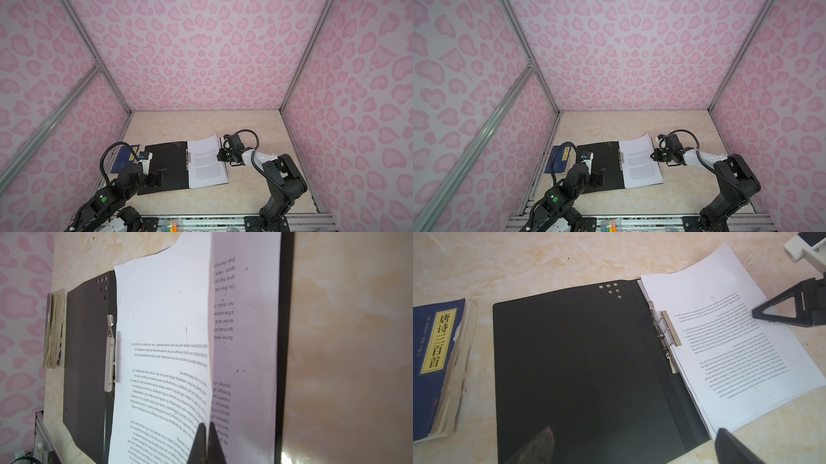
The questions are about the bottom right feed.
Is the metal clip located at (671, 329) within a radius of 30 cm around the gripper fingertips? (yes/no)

yes

